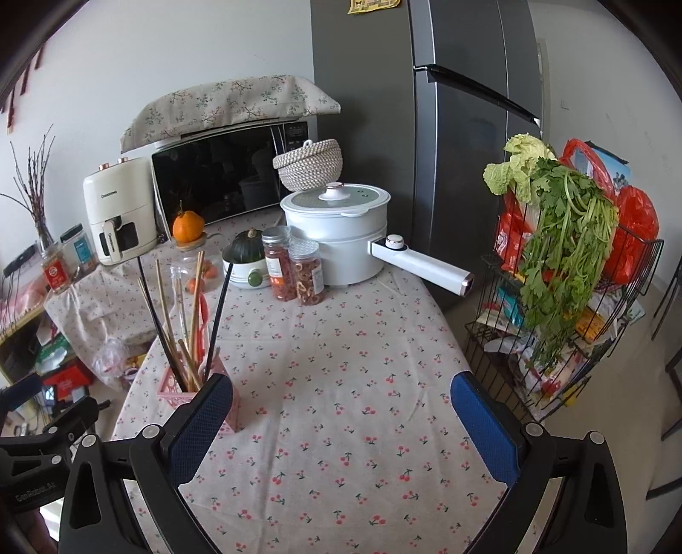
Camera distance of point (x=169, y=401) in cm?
roughly 25.3cm
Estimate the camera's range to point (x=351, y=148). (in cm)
roughly 78.0cm
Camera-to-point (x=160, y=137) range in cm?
roughly 40.7cm
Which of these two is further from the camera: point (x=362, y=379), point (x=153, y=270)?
point (x=153, y=270)
